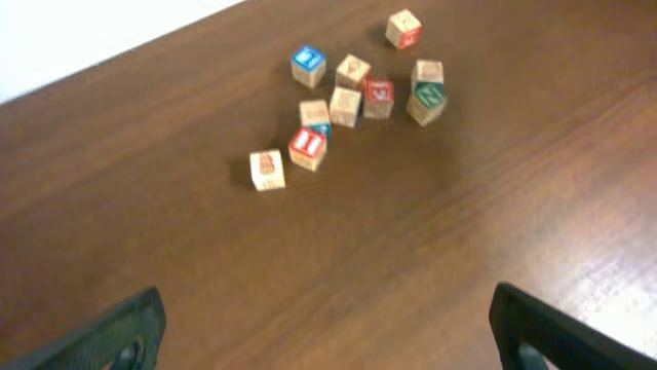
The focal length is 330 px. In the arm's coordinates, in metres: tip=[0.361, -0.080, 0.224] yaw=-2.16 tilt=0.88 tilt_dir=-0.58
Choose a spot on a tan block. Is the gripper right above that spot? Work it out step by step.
Tan block: pixel (266, 169)
Going straight down, the gripper lands at: (328, 326)
Gap right in the picture ≈ -0.064 m
Gap up in the picture ≈ 0.145 m
Picture right, in the arm's axes = (cos(yaw), sin(yaw)) = (cos(-2.16), sin(-2.16)) = (-0.556, -0.831)
Picture up, in the arm's axes = (-sin(yaw), cos(yaw)) = (0.831, -0.556)
Move = gap right × picture right + gap up × picture up = -0.064 × (-0.556, -0.831) + 0.145 × (0.831, -0.556) = (0.156, -0.027) m
Goal = tip + move = (0.361, -0.080) + (0.156, -0.027) = (0.517, -0.107) m
Distance to move = √(0.156² + (-0.027)²) = 0.158 m
Lined up (within 0.02 m)? 0.158 ≥ 0.02, so no
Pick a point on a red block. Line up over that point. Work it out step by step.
Red block: pixel (307, 146)
Going straight down, the gripper lands at: (328, 326)
Gap right in the picture ≈ -0.024 m
Gap up in the picture ≈ 0.171 m
Picture right, in the arm's axes = (cos(yaw), sin(yaw)) = (cos(-2.16), sin(-2.16)) = (-0.556, -0.831)
Picture up, in the arm's axes = (-sin(yaw), cos(yaw)) = (0.831, -0.556)
Move = gap right × picture right + gap up × picture up = -0.024 × (-0.556, -0.831) + 0.171 × (0.831, -0.556) = (0.155, -0.075) m
Goal = tip + move = (0.361, -0.080) + (0.155, -0.075) = (0.516, -0.155) m
Distance to move = √(0.155² + (-0.075)²) = 0.172 m
Lined up before moving (within 0.02 m)? 0.172 ≥ 0.02, so no
